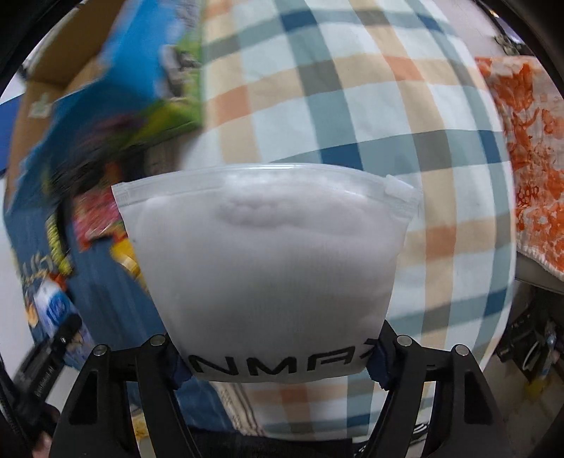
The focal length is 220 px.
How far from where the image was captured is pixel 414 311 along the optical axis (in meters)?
0.143

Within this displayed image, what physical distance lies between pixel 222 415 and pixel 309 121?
0.330 meters

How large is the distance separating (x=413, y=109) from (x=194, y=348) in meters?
0.195

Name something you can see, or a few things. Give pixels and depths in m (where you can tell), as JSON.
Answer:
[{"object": "orange patterned cloth", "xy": [529, 141]}, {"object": "plaid cloth", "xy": [317, 106], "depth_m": 0.131}, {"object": "white zip pouch", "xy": [271, 268], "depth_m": 0.063}]

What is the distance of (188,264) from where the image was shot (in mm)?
62

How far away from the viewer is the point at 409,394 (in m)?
0.045

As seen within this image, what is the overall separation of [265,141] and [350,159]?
0.060 metres

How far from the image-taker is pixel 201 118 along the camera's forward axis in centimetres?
14.6

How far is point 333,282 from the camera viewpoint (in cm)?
6.6

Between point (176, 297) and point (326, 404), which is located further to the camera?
point (326, 404)

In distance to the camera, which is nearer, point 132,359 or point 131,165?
point 132,359

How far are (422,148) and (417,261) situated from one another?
0.083 metres

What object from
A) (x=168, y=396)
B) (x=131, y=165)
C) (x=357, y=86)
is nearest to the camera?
(x=168, y=396)

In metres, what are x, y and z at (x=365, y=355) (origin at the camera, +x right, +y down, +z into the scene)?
(0.037, 0.051, 0.080)

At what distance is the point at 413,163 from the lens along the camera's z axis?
0.413 ft

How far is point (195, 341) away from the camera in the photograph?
0.071 m

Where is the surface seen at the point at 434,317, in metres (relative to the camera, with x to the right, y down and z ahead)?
(0.129, 0.067, 0.140)

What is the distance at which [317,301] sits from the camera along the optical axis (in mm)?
67
